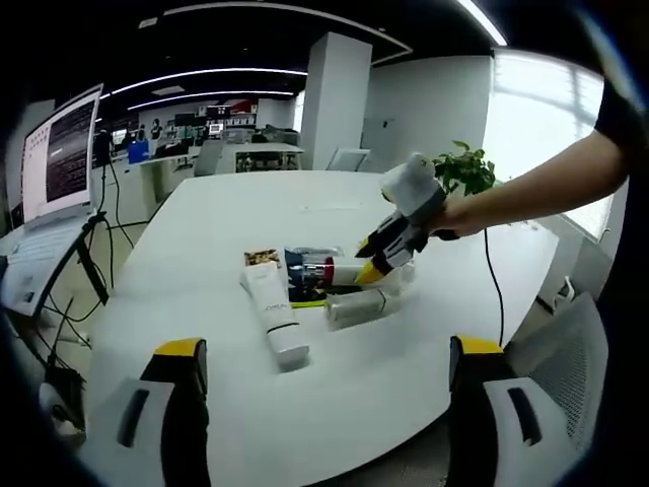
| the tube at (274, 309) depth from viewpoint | 10.0 in. |
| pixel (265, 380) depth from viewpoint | 7.6 in. |
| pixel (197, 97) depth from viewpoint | 163.3 in. |
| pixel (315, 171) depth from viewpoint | 45.8 in. |
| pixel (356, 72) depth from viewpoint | 94.3 in. |
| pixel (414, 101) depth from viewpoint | 101.9 in. |
